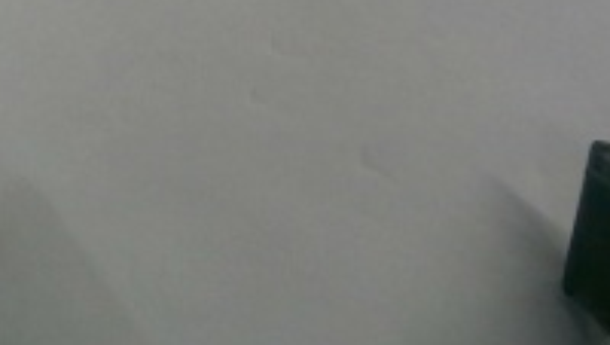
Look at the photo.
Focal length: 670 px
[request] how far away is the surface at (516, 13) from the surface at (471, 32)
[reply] 0.4 inches.
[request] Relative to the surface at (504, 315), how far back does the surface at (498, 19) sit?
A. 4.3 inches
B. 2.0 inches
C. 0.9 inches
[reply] C
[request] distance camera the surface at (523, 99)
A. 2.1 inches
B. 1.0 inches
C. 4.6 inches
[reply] C
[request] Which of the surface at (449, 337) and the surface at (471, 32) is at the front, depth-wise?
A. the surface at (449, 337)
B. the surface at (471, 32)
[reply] A
